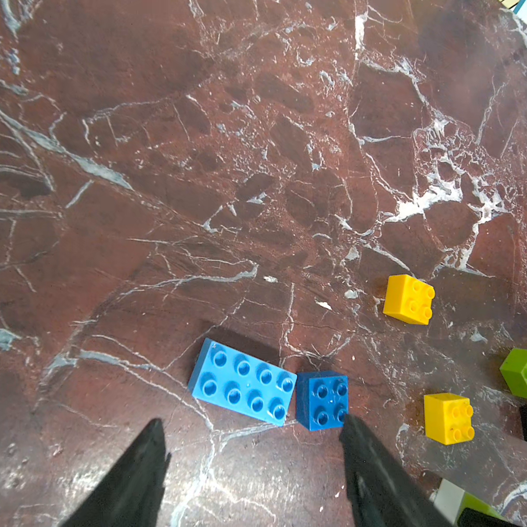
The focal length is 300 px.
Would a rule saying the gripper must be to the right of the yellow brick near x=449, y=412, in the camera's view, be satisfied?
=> no
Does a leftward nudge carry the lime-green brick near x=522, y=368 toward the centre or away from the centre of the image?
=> toward the centre
